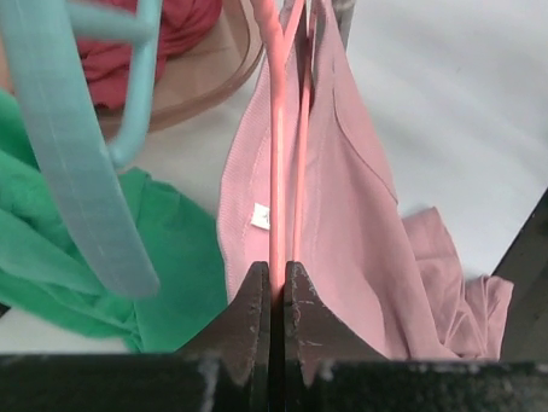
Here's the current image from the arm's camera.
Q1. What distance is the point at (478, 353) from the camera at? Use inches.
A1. 17.4 in

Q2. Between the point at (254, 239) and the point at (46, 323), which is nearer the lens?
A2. The point at (254, 239)

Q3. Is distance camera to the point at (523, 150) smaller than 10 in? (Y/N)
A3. N

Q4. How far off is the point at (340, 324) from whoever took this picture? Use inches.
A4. 3.7 in

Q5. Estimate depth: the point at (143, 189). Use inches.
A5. 18.7 in

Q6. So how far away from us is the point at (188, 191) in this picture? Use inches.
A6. 20.5 in

